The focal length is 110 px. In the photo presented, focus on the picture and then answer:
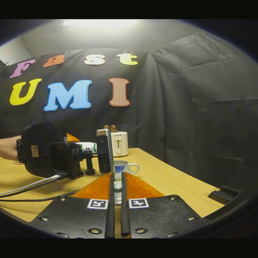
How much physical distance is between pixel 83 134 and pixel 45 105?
1.433 feet

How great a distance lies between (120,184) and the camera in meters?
0.10

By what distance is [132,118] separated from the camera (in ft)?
2.67

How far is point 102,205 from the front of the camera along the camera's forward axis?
56 mm

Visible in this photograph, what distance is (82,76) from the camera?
0.71m

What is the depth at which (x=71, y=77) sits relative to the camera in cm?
68.5

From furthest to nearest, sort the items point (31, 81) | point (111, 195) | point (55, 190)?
point (31, 81)
point (55, 190)
point (111, 195)

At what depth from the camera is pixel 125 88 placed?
0.80 m

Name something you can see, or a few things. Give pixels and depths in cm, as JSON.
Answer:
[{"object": "teapot lid", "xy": [117, 186], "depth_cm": 10.0}, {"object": "toaster", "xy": [119, 143], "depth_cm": 54.8}]

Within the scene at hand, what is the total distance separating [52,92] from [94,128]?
0.49m

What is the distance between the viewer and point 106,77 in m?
0.76

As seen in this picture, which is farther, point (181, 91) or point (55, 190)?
point (181, 91)

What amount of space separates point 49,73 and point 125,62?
27.47 inches

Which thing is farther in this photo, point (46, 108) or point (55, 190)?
point (46, 108)

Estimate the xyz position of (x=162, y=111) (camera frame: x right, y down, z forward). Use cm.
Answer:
(27.1, -16.0, 81.5)

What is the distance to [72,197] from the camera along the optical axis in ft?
0.19

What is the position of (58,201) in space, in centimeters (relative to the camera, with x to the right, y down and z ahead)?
(-5.0, 6.1, 4.9)

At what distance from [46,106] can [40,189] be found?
0.72 metres
